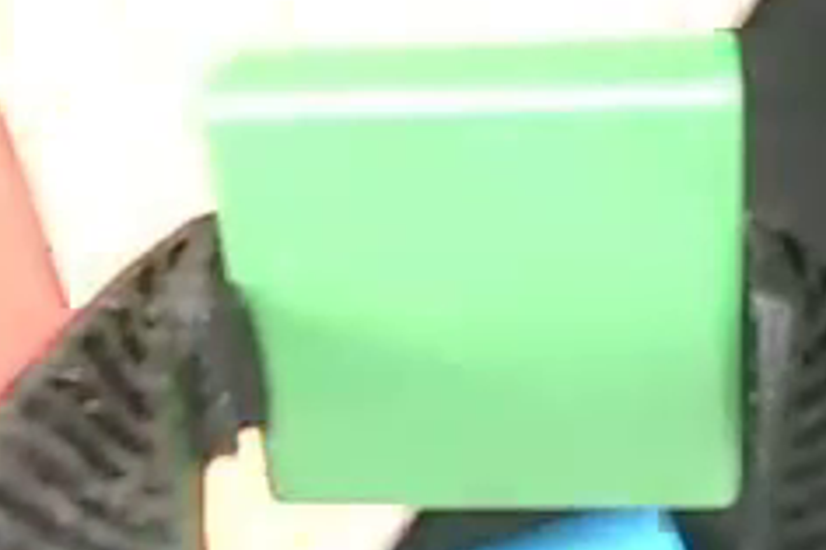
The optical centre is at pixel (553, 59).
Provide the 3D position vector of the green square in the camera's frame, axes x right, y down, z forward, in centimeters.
(-0.6, 1.5, 11.7)
